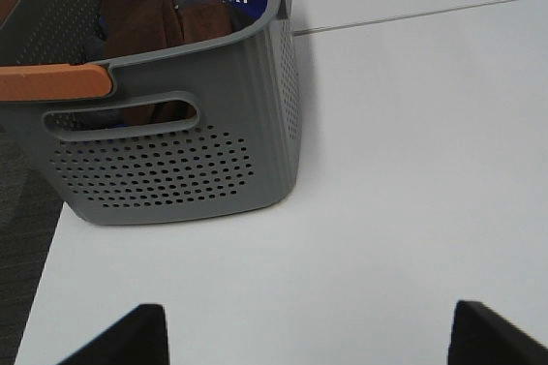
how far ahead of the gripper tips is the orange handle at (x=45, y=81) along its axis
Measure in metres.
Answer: 0.248
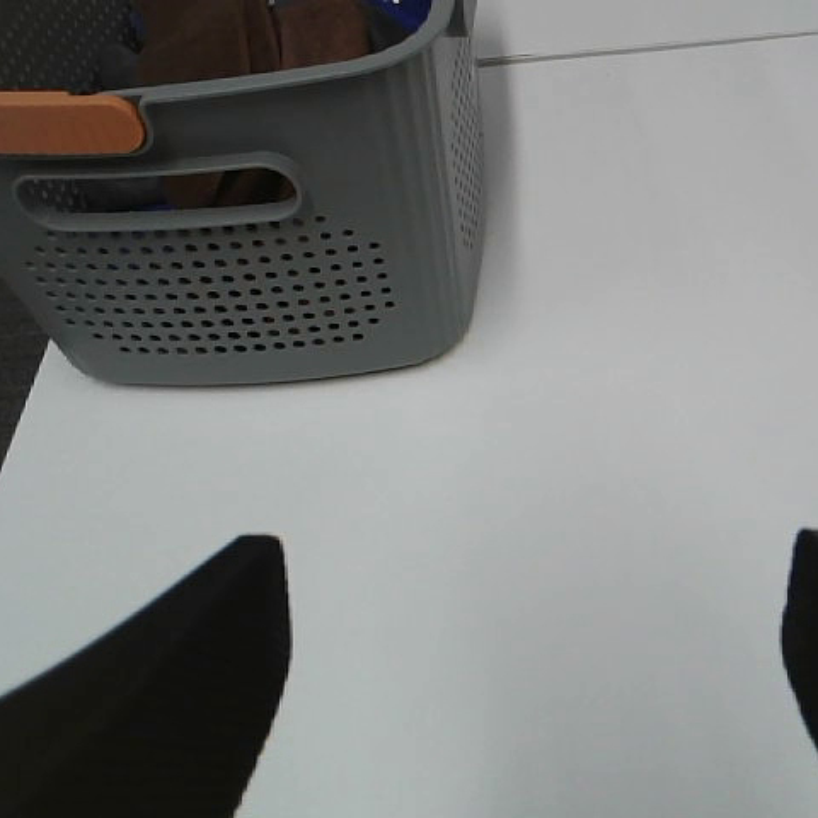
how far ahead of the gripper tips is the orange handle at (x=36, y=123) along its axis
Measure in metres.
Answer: 0.243
